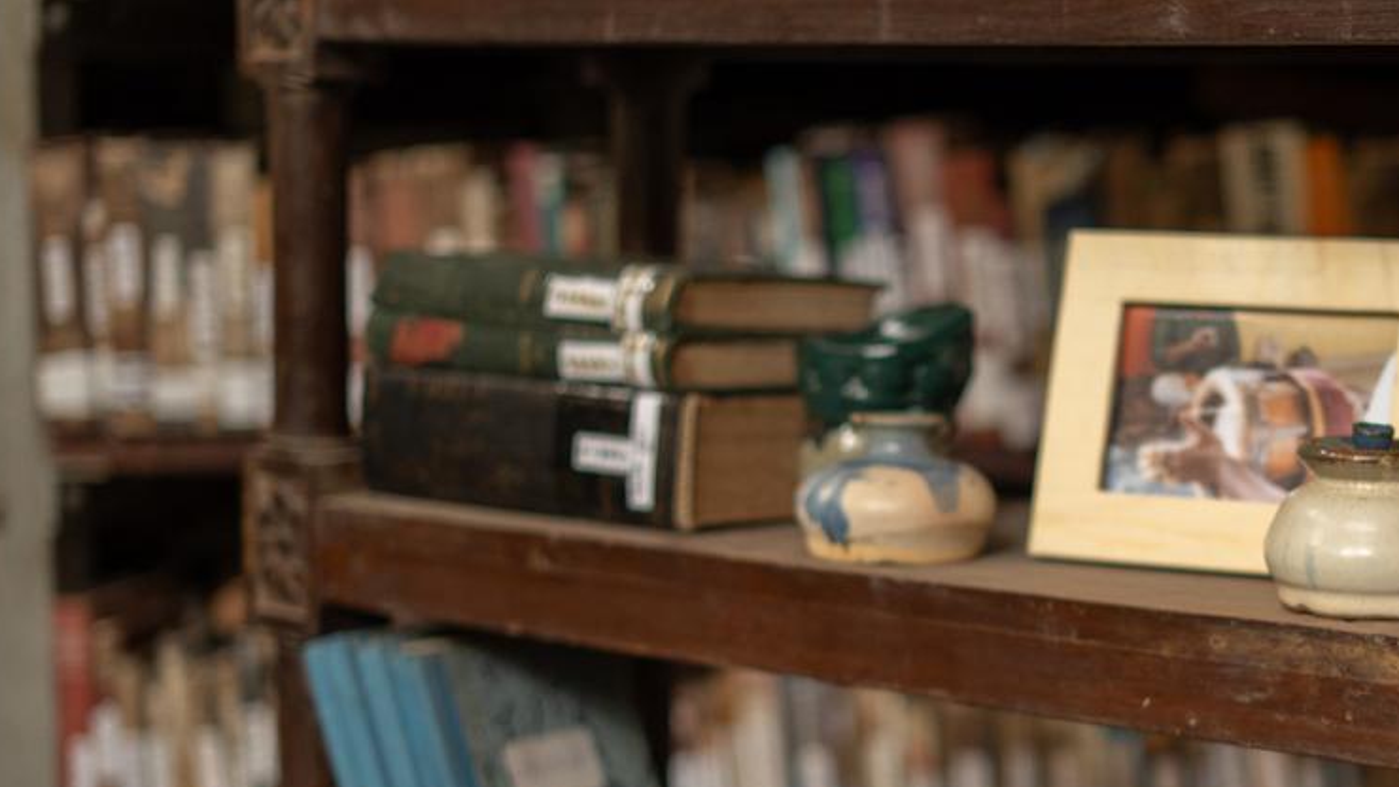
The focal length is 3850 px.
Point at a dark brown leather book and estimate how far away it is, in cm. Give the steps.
Location: (585, 447)
Edge pixels: (362, 430), (793, 466)
Apparent size = √((793 - 362)² + (466 - 430)²) = 433 px
Actual size ≈ 19.6 cm
Distance = focal length × actual size / apparent size = 3850 × 19.6 / 433 = 174.3 cm
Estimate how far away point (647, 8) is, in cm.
163.5
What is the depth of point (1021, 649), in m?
1.568
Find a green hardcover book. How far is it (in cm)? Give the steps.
Location: (621, 296)
Edge pixels: (380, 282), (870, 309)
Apparent size = √((870 - 380)² + (309 - 282)²) = 491 px
Actual size ≈ 22.4 cm
Distance = focal length × actual size / apparent size = 3850 × 22.4 / 491 = 175.6 cm
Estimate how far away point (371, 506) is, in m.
1.796
